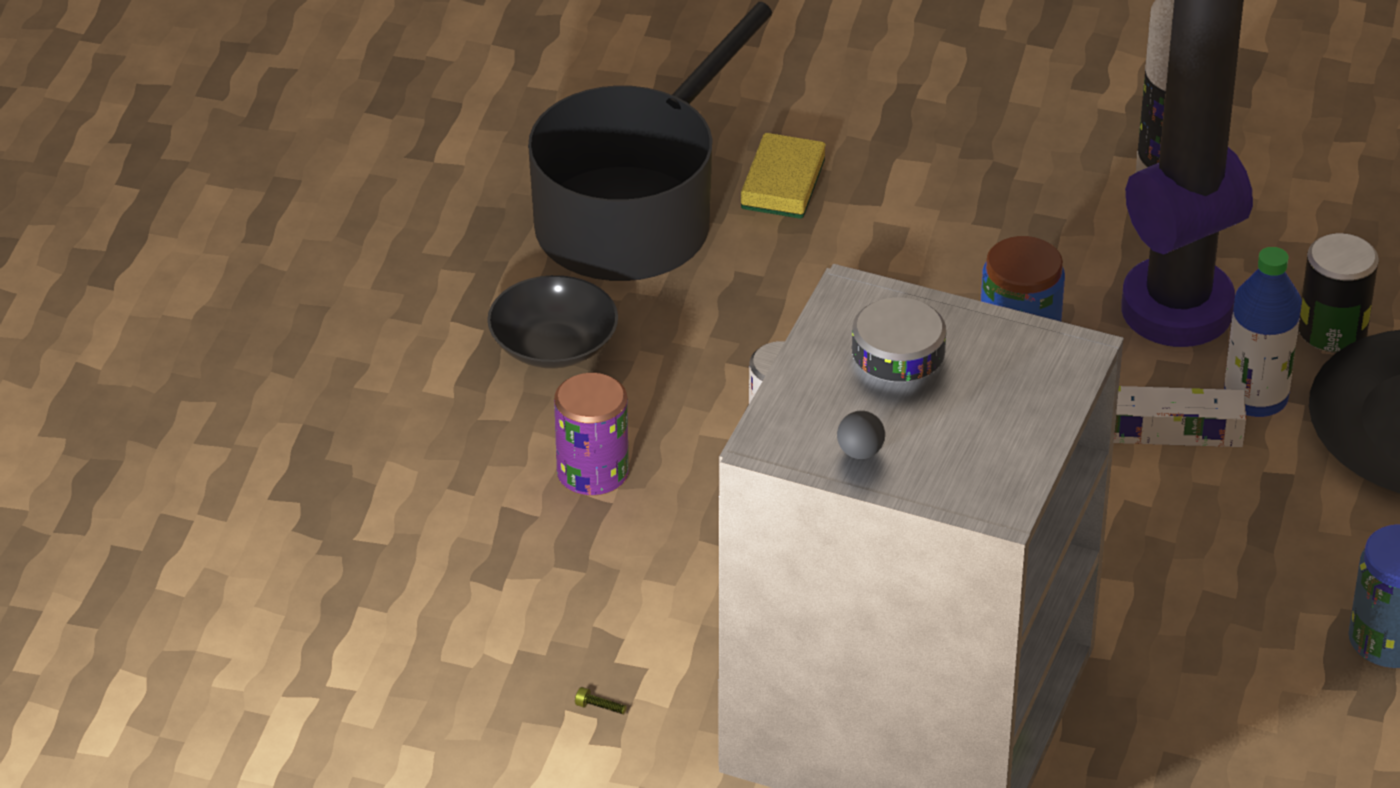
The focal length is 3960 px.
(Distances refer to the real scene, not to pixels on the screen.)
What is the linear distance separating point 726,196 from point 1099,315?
447 mm

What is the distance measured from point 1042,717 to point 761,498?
46.0 cm

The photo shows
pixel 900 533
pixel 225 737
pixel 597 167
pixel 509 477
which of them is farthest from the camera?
pixel 597 167

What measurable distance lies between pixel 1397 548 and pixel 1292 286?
0.359 m

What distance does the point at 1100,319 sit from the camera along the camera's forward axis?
425.7 centimetres

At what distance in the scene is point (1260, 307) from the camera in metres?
4.052

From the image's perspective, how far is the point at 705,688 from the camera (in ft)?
12.662

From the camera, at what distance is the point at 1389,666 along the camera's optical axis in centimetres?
387.0

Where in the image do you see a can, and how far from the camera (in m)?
[1337,291], 4.155 m

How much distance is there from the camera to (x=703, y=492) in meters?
4.061

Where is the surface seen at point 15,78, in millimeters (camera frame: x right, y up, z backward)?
(-789, 364, -4568)

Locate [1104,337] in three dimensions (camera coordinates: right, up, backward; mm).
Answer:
(370, 52, -3624)

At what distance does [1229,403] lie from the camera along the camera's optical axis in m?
4.099

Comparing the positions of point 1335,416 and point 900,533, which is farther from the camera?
point 1335,416

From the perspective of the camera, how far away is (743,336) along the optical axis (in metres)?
4.238

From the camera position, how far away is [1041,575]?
11.758 ft

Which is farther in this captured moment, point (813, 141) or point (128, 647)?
point (813, 141)

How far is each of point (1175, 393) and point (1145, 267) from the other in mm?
207
